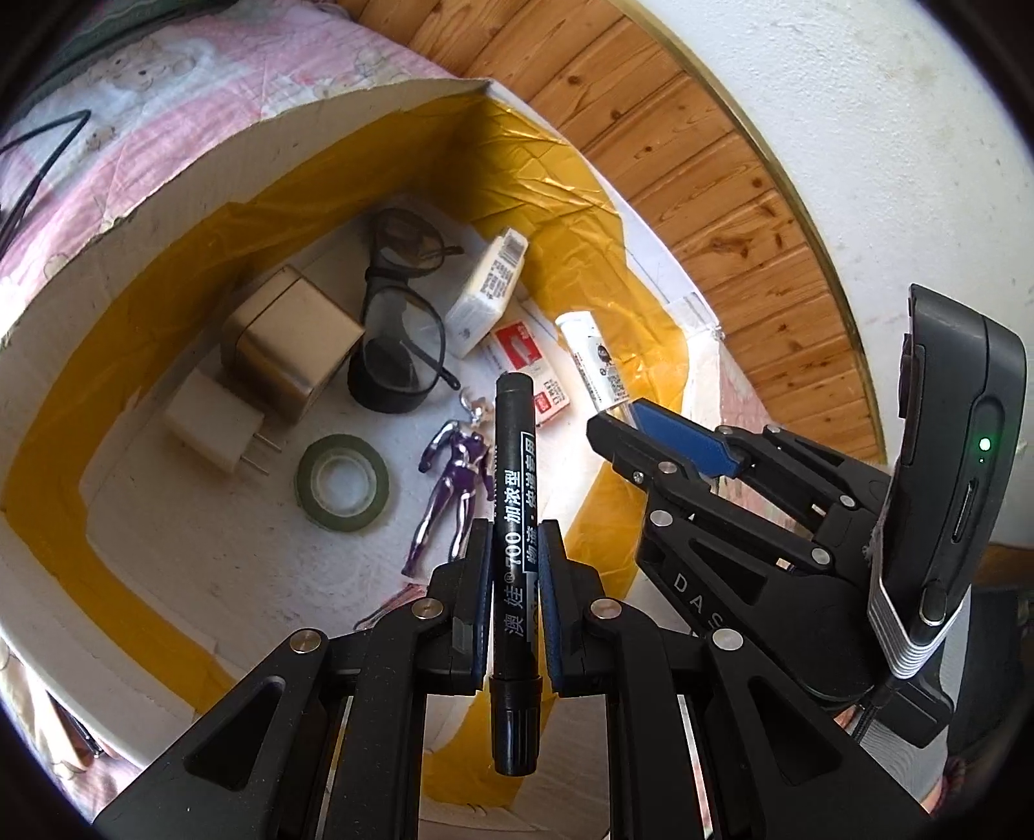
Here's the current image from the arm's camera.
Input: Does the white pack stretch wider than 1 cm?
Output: yes
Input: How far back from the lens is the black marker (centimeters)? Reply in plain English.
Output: Roughly 12.2 cm.
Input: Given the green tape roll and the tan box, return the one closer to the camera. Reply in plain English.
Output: That would be the tan box.
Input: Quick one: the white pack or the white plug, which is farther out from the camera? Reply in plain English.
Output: The white pack is the farther one.
